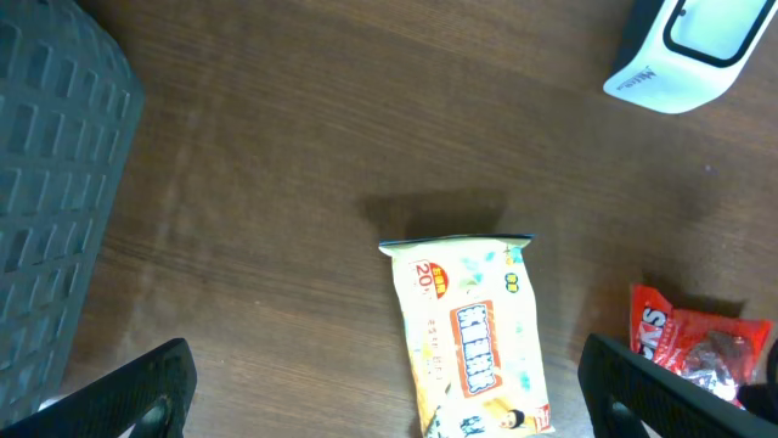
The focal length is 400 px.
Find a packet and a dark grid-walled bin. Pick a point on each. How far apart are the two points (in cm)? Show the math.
Packet: pixel (463, 286), depth ≈ 34.2 cm
Dark grid-walled bin: pixel (71, 93), depth ≈ 23.7 cm
Gap across the image ≈ 29.1 cm
Depth gap = 34.2 - 23.7 = 10.5 cm
Straight-line distance = sqrt(gap across the image^2 + depth gap^2) = sqrt(29.1^2 + 10.5^2) = 30.9 cm
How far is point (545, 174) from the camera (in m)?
0.388
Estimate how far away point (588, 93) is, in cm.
39.0
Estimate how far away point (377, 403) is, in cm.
38.0
